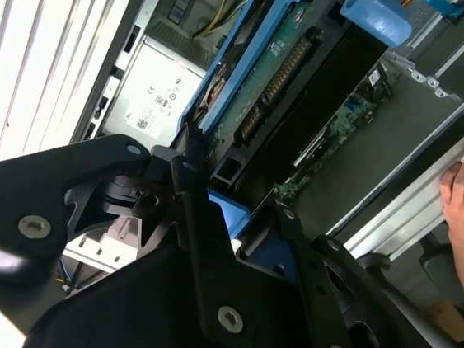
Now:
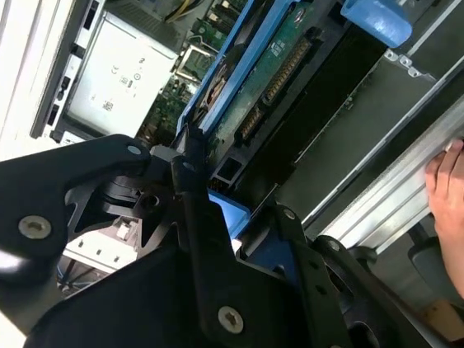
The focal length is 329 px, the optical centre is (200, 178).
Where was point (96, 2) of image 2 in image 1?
[138, 27]
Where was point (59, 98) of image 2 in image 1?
[96, 117]
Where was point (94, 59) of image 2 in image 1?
[131, 80]
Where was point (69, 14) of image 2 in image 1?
[112, 39]
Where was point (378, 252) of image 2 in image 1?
[392, 259]
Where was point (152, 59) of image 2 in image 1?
[186, 80]
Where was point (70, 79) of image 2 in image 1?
[108, 99]
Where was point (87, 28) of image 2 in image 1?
[127, 51]
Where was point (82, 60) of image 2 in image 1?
[120, 81]
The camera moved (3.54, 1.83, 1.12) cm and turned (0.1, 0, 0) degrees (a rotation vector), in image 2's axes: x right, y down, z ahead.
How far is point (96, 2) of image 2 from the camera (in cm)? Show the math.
Match in image 1: (138, 27)
Lens distortion: small
Without the rotation = (138, 27) rotated by (-0.1, 0, 0) degrees = (138, 28)
Parallax in x = 138 - 96 = 42 px
Pixels from centre = 138 - 200 = -62 px
Depth = (focal length × move right - pixels from centre × move ahead) / parallax = (329 × 3.54 - (-62) × 1.12) / 42 = (1164.66 - (-69.44)) / 42 = 1234.1 / 42 = 29.4 cm
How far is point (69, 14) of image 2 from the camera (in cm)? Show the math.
Match in image 1: (112, 39)
Lens distortion: small
Without the rotation = (112, 39) rotated by (-0.1, 0, 0) degrees = (112, 40)
Parallax in x = 112 - 69 = 43 px
Pixels from centre = 112 - 200 = -88 px
Depth = (focal length × move right - pixels from centre × move ahead) / parallax = (329 × 3.54 - (-88) × 1.12) / 43 = (1164.66 - (-98.56)) / 43 = 1263.22 / 43 = 29.4 cm
